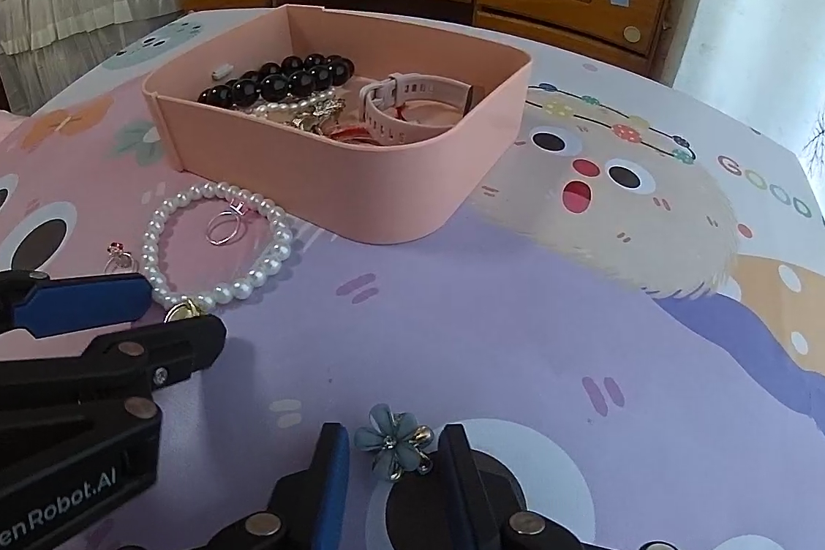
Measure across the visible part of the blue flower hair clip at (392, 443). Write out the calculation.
Actual size ≈ 2.2 cm
Opposite edges: (370, 427), (429, 470)
Size in the image = √((429 − 370)² + (470 − 427)²) = 73 px
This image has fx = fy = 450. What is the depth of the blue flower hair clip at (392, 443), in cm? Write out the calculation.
Depth = focal length × actual size ÷ size in the image = 450 × 2.2 ÷ 73 = 13.6 cm
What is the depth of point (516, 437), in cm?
13.2
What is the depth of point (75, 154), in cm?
23.7
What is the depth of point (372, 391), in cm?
14.1
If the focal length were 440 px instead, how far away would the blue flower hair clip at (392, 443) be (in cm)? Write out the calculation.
Depth = focal length × actual size ÷ size in the image = 440 × 2.2 ÷ 73 = 13.3 cm
